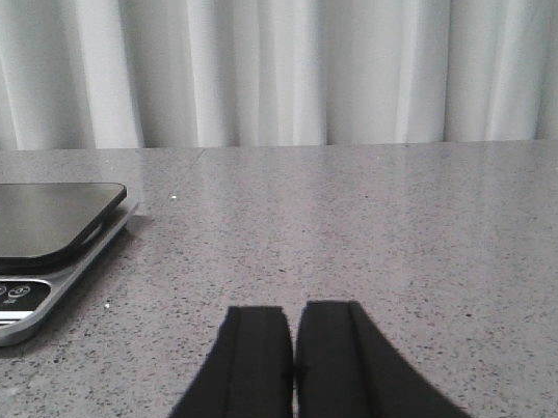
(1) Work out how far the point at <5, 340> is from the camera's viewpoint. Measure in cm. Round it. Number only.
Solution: 29
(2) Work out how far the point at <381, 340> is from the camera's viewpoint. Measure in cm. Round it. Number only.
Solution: 9
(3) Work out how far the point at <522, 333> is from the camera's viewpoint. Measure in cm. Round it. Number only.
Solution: 30
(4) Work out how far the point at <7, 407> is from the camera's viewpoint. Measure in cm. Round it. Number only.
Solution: 26
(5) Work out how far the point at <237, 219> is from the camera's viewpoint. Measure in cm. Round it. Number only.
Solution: 47
